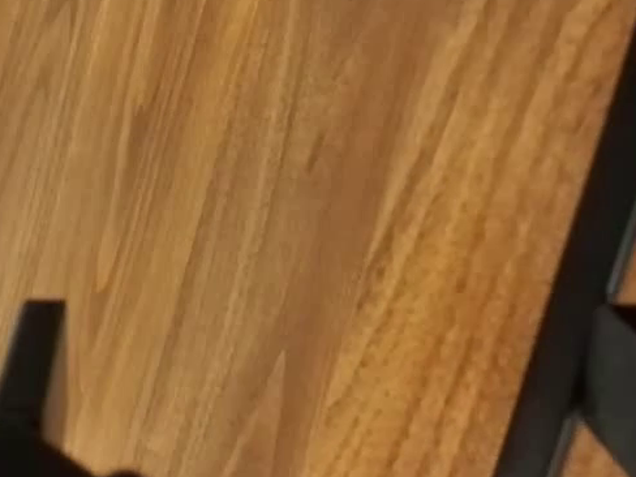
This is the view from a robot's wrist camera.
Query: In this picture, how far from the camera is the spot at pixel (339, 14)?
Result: Approximately 440 mm.
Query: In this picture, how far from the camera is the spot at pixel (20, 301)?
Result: Approximately 575 mm.
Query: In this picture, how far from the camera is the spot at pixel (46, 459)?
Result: Approximately 105 mm.
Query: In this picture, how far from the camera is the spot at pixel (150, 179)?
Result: Approximately 510 mm.
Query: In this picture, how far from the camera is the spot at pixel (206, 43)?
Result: Approximately 491 mm.
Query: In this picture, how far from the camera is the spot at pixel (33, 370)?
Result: Approximately 127 mm.
